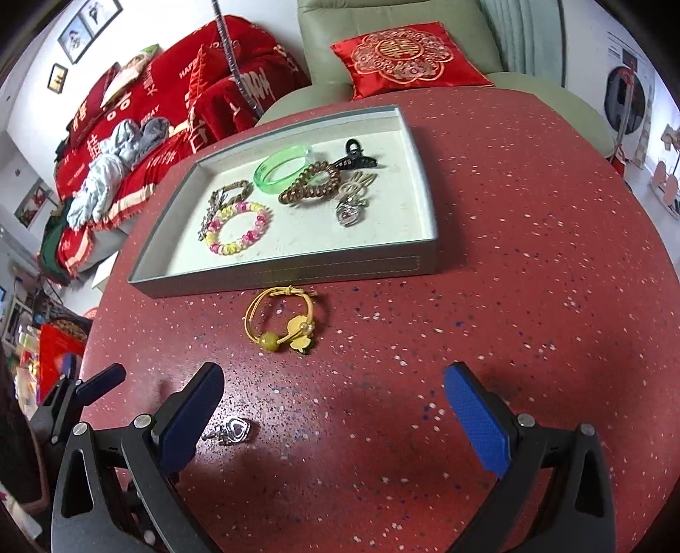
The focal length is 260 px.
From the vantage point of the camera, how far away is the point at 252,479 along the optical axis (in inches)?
5.15

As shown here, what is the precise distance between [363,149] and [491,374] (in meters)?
0.248

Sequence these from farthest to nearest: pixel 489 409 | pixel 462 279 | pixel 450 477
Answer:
pixel 462 279, pixel 450 477, pixel 489 409

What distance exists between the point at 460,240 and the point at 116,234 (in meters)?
1.619

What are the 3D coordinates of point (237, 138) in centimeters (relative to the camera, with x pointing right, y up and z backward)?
(-17.2, 27.5, -39.4)

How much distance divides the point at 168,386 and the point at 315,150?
294 mm

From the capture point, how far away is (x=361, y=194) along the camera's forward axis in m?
0.218

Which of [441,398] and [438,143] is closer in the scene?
[441,398]

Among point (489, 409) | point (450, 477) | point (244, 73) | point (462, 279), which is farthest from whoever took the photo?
point (244, 73)

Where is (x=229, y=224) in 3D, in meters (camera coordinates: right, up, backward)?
(-0.108, 0.069, -0.253)

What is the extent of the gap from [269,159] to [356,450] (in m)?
0.296

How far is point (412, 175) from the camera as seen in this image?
21.3 centimetres

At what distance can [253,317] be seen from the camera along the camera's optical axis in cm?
17.9

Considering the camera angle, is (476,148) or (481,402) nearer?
(481,402)

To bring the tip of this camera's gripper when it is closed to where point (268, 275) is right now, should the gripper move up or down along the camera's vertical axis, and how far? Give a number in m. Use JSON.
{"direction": "up", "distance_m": 0.047}

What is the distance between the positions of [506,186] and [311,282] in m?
0.193

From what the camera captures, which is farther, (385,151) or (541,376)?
(385,151)

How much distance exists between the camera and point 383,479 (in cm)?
11.5

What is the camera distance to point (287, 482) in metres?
0.126

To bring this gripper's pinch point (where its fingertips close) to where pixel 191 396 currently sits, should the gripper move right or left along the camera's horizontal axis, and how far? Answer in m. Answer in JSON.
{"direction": "left", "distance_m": 0.053}

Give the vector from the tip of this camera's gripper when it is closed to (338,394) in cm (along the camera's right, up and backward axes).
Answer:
(0.2, -2.5, -1.8)

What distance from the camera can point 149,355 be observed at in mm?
207

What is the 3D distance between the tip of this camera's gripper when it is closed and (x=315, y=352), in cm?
3.7

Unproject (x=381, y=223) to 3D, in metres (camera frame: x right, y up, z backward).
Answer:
(0.038, 0.052, -0.197)

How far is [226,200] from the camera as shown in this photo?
0.283 meters

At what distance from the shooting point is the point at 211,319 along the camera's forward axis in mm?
204

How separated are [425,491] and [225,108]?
908mm
